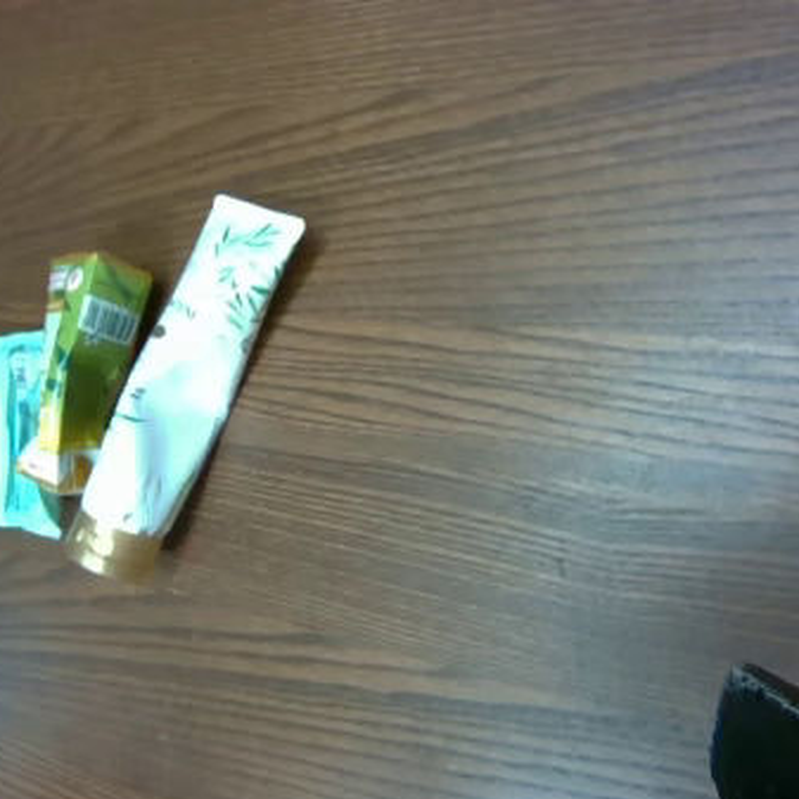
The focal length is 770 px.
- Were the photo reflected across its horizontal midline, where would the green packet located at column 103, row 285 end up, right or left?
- Left.
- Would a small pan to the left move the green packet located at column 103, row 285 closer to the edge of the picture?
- No.
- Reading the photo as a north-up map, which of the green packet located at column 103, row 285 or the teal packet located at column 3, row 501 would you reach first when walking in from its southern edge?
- The teal packet.
